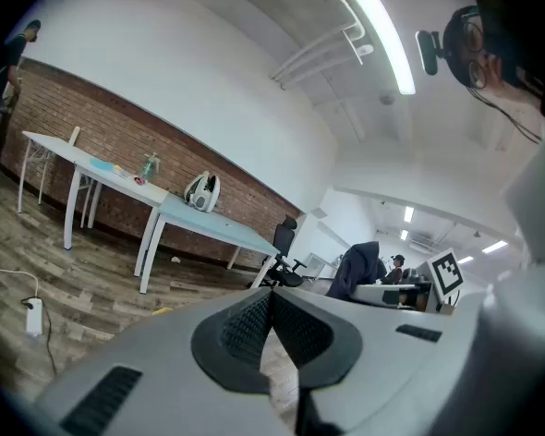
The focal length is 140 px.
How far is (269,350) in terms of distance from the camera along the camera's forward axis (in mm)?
947

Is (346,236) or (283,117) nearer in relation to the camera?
(283,117)

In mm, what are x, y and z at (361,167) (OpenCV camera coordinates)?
(1597, -908, 2200)

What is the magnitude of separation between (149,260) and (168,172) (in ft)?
3.317

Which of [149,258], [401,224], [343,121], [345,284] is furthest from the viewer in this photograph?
[401,224]

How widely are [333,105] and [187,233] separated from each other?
2.961m

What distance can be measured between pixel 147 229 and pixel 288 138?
81.66 inches

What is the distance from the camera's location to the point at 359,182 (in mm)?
2160

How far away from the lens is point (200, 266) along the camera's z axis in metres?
1.735

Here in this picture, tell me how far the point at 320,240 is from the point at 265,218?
1802 millimetres

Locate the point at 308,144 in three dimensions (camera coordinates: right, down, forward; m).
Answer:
(0.602, -1.245, 2.183)

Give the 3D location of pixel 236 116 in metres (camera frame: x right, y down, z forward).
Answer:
(-0.431, -1.213, 1.437)

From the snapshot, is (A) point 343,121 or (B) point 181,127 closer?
(B) point 181,127

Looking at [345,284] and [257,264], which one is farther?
[257,264]

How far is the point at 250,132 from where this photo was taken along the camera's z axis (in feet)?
5.251

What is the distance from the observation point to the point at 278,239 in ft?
6.372

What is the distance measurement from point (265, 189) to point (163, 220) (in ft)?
5.030

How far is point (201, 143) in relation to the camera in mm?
1435

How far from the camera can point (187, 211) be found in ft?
3.674

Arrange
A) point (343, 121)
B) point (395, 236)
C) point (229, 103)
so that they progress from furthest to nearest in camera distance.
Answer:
point (395, 236) > point (343, 121) > point (229, 103)

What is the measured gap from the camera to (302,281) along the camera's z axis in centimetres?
188.2

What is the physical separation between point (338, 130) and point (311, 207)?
161.6 centimetres

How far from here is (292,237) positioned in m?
2.238
